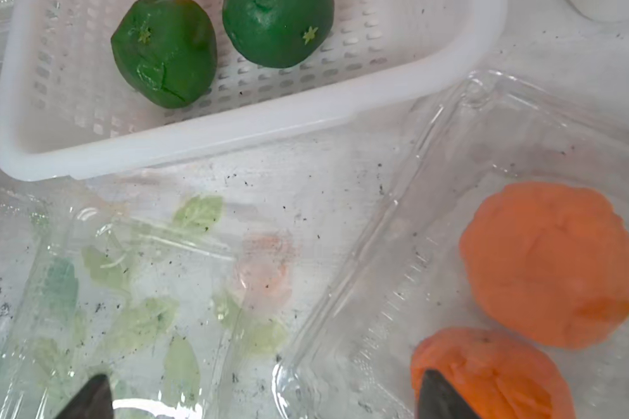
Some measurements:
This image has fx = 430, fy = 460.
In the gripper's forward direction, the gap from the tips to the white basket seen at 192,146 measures 10.9 cm.
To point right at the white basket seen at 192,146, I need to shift 3.3 cm left and 0.2 cm up.
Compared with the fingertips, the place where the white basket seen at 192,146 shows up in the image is higher.
